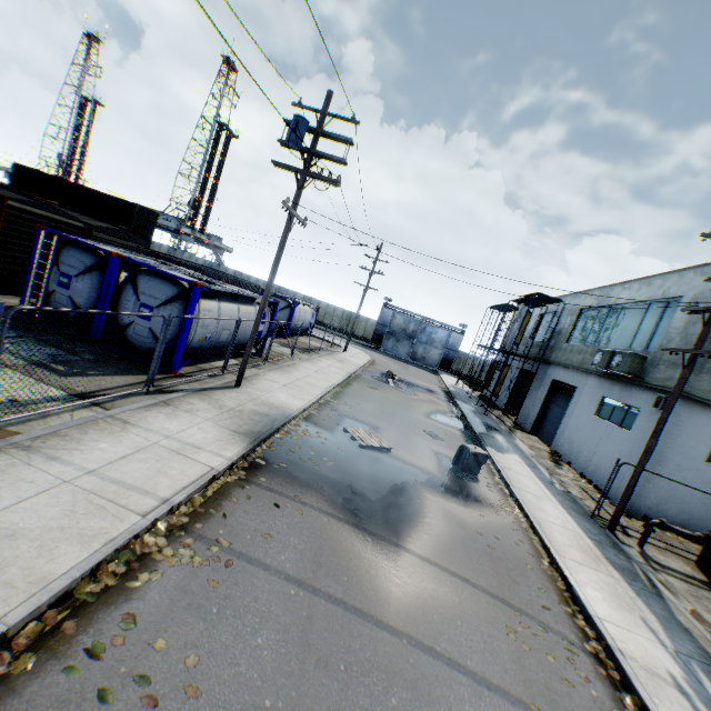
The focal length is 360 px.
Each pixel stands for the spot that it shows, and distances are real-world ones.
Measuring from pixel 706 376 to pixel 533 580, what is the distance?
34.9ft

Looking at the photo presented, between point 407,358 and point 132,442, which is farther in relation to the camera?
point 407,358

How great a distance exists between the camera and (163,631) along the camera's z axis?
398cm

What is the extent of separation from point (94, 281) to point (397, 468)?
11.4 metres

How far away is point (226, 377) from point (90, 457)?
6943 mm

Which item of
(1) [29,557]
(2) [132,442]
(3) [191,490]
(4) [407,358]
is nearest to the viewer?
(1) [29,557]

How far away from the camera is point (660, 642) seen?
6.59 m

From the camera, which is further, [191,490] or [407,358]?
[407,358]

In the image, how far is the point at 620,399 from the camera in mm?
15867

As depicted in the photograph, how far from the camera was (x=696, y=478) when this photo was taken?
1286 centimetres

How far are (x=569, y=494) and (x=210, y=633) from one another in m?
13.8

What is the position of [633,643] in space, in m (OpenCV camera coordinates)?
(4.92, 5.10, 6.29)

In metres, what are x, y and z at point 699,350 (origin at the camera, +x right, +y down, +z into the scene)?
(10.03, -0.15, 10.37)

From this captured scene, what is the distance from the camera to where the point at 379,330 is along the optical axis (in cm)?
4891

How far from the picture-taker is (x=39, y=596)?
3701 millimetres

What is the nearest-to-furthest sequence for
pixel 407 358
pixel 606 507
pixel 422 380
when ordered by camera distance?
pixel 606 507, pixel 422 380, pixel 407 358

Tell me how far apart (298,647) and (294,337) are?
26.5 metres

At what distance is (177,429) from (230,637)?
492 centimetres

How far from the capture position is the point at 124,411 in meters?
8.02

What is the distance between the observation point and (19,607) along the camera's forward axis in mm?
3539

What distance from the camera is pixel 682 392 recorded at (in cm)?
1259

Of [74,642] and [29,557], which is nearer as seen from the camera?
[74,642]

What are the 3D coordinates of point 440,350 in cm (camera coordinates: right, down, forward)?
(1147, -67, 4797)
